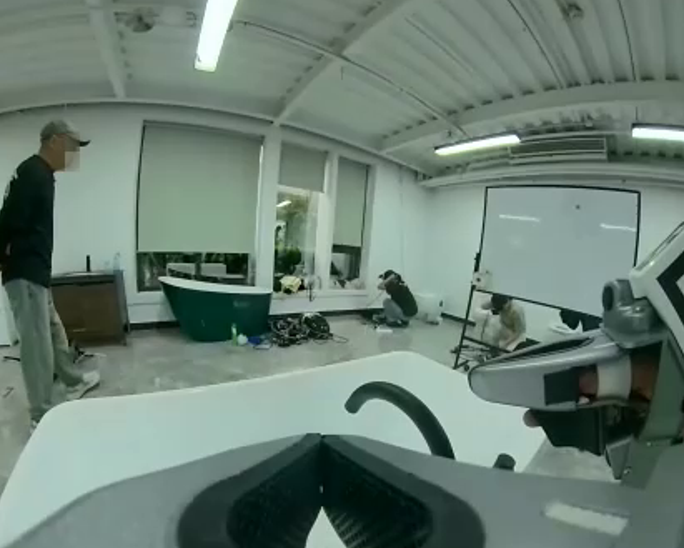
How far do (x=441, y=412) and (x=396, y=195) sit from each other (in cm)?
395.1

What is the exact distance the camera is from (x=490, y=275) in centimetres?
191.5

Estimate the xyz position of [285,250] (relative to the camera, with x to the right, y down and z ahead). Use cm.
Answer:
(-79.6, -34.3, 353.6)

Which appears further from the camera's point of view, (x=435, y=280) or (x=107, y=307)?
(x=435, y=280)

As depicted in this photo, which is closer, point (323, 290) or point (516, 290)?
point (516, 290)

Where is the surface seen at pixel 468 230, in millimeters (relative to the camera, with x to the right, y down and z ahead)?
(2146, -773, 4154)

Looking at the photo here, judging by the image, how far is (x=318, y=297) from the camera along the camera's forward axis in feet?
12.168

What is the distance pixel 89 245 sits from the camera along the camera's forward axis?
203.7cm

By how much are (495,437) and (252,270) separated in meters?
3.176

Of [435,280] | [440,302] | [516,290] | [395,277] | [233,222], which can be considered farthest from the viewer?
[435,280]

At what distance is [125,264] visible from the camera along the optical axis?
2.297 meters

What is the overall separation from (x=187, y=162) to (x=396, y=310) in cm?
336.0

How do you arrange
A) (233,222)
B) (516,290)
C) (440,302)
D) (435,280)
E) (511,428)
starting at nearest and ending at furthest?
(511,428) → (516,290) → (233,222) → (440,302) → (435,280)

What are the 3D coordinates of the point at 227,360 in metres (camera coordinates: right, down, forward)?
(-1.007, 0.744, 1.973)

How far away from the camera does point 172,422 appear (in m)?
0.571

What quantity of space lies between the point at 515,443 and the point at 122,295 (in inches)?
124.71

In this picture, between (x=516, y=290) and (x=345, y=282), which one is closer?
(x=516, y=290)

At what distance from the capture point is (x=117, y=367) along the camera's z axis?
150.5 cm

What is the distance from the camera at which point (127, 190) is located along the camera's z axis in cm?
224.4

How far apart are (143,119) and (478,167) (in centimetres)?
466.7

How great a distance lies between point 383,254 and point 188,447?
13.179 feet

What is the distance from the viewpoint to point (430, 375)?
3.392 ft

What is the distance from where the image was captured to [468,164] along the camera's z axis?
4.007m
